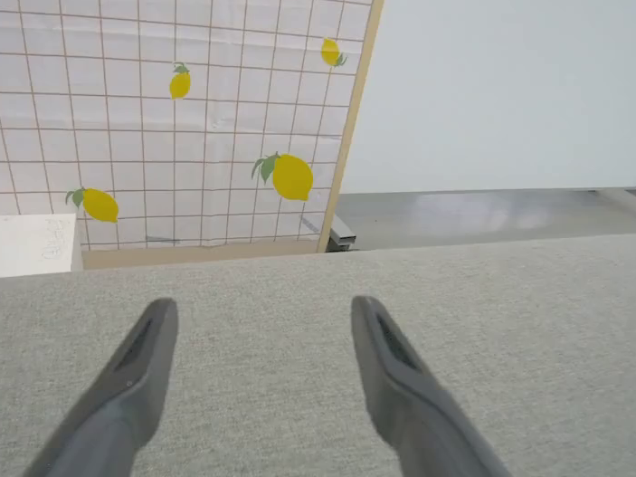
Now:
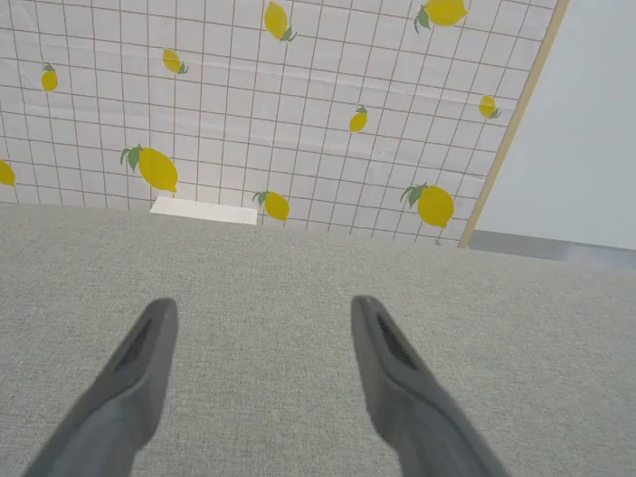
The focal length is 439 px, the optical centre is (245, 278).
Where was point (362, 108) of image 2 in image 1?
[181, 66]
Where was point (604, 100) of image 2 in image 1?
[446, 36]
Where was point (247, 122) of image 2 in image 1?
[29, 100]
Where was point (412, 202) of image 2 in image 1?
[266, 176]
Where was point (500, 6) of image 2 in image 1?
out of view
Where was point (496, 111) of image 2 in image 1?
[341, 57]
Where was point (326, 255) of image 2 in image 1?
[101, 341]
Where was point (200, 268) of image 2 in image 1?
out of view
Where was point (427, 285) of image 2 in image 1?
[286, 368]
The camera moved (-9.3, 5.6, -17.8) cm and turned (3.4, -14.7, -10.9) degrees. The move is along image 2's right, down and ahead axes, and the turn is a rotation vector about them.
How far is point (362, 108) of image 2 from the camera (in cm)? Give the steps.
Same point in image 1: (181, 66)
Lens distortion: small
Corrected for the turn = (181, 66) rotated by (-3.4, 14.7, 10.9) degrees = (332, 98)
Disparity in x = 332 - 362 = -30 px
Pixels from centre = 332 - 245 = 87 px
Depth = (focal length * move right - pixels from centre * move ahead) / disparity = (439 * (-9.3) - 87 * (-17.8)) / (-30) = (-4082.7 - (-1548.6)) / (-30) = -2534.1 / (-30) = 84.5 cm
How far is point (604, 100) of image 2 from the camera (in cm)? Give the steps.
Same point in image 1: (446, 36)
Lens distortion: too large to triangulate
Estimated depth: about 96.0 cm
